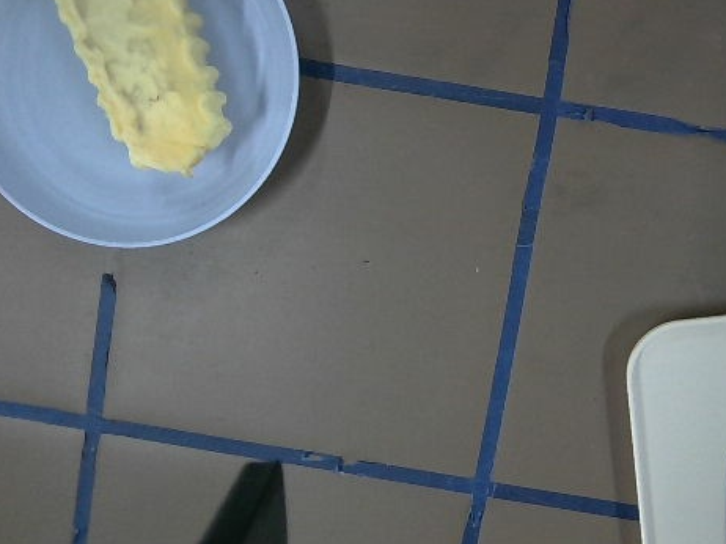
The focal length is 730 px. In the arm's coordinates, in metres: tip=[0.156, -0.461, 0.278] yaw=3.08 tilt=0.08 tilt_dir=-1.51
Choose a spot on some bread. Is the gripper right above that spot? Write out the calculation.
Bread: pixel (132, 27)
Spot straight below the gripper: (474, 290)
Error right in the picture: about -0.180 m
Error up in the picture: about 0.149 m
Picture right, in the arm's axes = (cos(yaw), sin(yaw)) = (cos(3.08), sin(3.08)) = (-0.998, 0.062)
Picture up, in the arm's axes = (-sin(yaw), cos(yaw)) = (-0.062, -0.998)
Move = error right * picture right + error up * picture up = -0.180 * (-0.998, 0.062) + 0.149 * (-0.062, -0.998) = (0.170, -0.160) m
New position = tip + move = (0.156, -0.461) + (0.170, -0.160) = (0.326, -0.621) m
Length of the move = sqrt(0.170^2 + (-0.160)^2) = 0.233 m
Lined up (within 0.02 m)? 0.233 >= 0.02, so no
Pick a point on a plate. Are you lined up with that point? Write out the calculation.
Plate: pixel (36, 147)
Spot straight below the gripper: (474, 290)
Error right in the picture: about -0.259 m
Error up in the picture: about 0.090 m
Picture right, in the arm's axes = (cos(yaw), sin(yaw)) = (cos(3.08), sin(3.08)) = (-0.998, 0.062)
Picture up, in the arm's axes = (-sin(yaw), cos(yaw)) = (-0.062, -0.998)
Move = error right * picture right + error up * picture up = -0.259 * (-0.998, 0.062) + 0.090 * (-0.062, -0.998) = (0.253, -0.106) m
New position = tip + move = (0.156, -0.461) + (0.253, -0.106) = (0.409, -0.567) m
Length of the move = sqrt(0.253^2 + (-0.106)^2) = 0.274 m
Lined up (within 0.02 m)? 0.274 >= 0.02, so no
